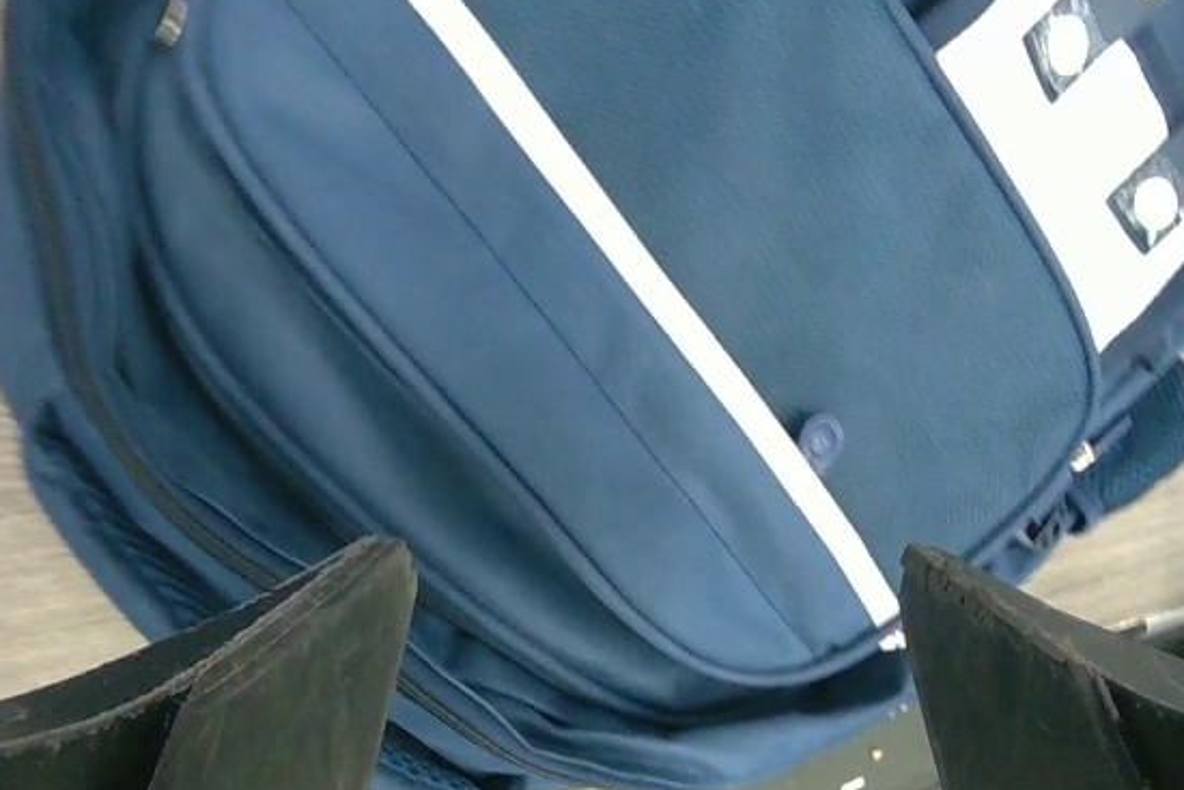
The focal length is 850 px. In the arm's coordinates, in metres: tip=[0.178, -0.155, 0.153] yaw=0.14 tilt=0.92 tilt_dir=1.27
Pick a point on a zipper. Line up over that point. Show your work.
Zipper: pixel (57, 272)
Spot straight below the gripper: (535, 519)
Gap right in the image ≈ -0.092 m
Gap up in the image ≈ 0.053 m
Image right, in the arm's axes = (cos(yaw), sin(yaw)) = (cos(0.14), sin(0.14)) = (0.990, 0.140)
Image up, in the arm's axes = (-sin(yaw), cos(yaw)) = (-0.140, 0.990)
Move = gap right × image right + gap up × image up = -0.092 × (0.990, 0.140) + 0.053 × (-0.140, 0.990) = (-0.098, 0.040) m
New position = tip + move = (0.178, -0.155) + (-0.098, 0.040) = (0.080, -0.115) m
Distance to move = √((-0.098)² + 0.040²) = 0.106 m
Lined up before the move (within 0.02 m)? 0.106 ≥ 0.02, so no
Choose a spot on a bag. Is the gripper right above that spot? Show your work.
Bag: pixel (668, 280)
Spot straight below the gripper: (535, 519)
Gap right in the image ≈ 0.030 m
Gap up in the image ≈ 0.056 m
Image right, in the arm's axes = (cos(yaw), sin(yaw)) = (cos(0.14), sin(0.14)) = (0.990, 0.140)
Image up, in the arm's axes = (-sin(yaw), cos(yaw)) = (-0.140, 0.990)
Move = gap right × image right + gap up × image up = 0.030 × (0.990, 0.140) + 0.056 × (-0.140, 0.990) = (0.022, 0.060) m
New position = tip + move = (0.178, -0.155) + (0.022, 0.060) = (0.200, -0.095) m
Distance to move = √(0.022² + 0.060²) = 0.064 m
Lined up (within 0.02 m)? 0.064 ≥ 0.02, so no
